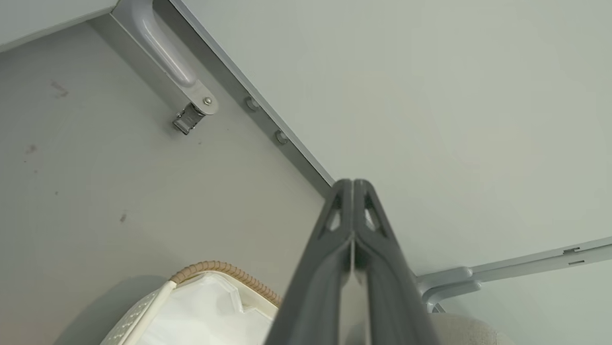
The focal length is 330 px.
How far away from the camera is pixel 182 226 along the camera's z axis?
544 millimetres

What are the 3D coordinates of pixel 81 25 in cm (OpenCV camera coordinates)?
(-35.4, -23.3, 53.5)

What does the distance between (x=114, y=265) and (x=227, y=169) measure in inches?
10.06

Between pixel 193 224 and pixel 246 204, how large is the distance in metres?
0.118

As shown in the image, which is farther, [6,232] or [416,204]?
[416,204]

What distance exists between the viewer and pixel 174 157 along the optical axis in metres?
0.576

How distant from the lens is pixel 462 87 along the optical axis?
0.533 metres

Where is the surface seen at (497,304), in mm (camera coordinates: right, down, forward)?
(558, 384, 873)

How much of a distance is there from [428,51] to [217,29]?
381 mm

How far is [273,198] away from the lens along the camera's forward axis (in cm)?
70.9

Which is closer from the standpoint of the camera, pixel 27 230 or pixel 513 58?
pixel 27 230

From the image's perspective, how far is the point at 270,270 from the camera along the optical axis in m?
0.637

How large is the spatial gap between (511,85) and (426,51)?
0.510 ft

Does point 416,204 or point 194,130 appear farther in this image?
point 416,204

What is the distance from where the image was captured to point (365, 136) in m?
0.657

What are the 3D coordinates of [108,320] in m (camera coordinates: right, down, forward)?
(-0.249, 0.187, 0.426)

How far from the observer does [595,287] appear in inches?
28.51

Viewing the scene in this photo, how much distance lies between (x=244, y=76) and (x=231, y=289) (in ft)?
1.358

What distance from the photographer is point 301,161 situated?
2.710ft

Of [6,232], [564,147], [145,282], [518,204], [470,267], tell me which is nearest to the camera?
[6,232]

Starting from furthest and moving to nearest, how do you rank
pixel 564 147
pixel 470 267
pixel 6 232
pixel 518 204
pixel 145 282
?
1. pixel 470 267
2. pixel 518 204
3. pixel 564 147
4. pixel 145 282
5. pixel 6 232

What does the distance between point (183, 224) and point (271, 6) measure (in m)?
0.390

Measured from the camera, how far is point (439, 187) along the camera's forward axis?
67.9 cm
